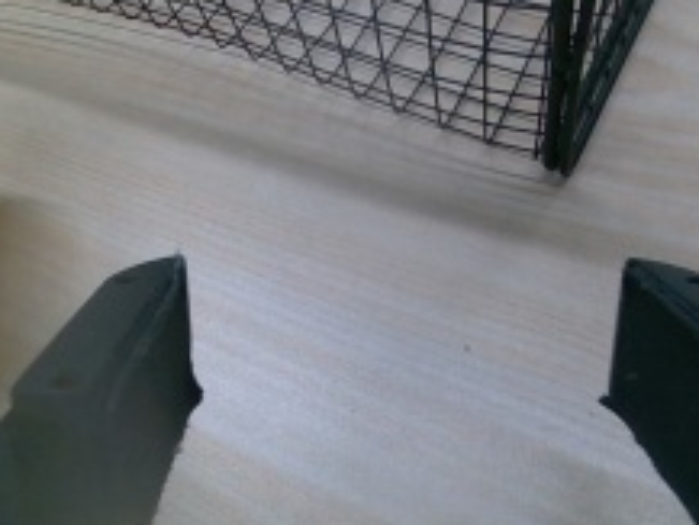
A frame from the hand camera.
* **closer to viewer point column 497, row 24 vs point column 420, row 429:** point column 420, row 429
* **point column 452, row 281 distance from viewpoint:** 16.4cm
* **closer one (point column 462, row 484, point column 233, row 343):** point column 462, row 484
* **point column 165, row 236 z distance from camera:** 18.6cm
